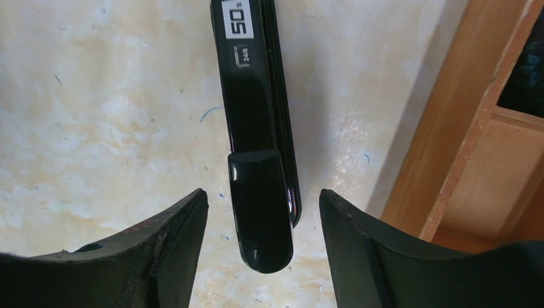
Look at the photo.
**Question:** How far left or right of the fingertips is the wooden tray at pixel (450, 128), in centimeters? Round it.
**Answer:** right 10 cm

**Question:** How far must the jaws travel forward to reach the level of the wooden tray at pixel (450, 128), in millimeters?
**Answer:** 22 mm

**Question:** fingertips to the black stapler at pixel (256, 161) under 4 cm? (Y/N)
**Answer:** Y

